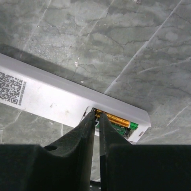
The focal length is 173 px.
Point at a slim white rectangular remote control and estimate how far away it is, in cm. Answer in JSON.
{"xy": [51, 97], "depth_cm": 14.2}
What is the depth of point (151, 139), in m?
0.19
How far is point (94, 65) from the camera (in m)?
0.15
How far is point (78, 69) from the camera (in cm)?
15.1
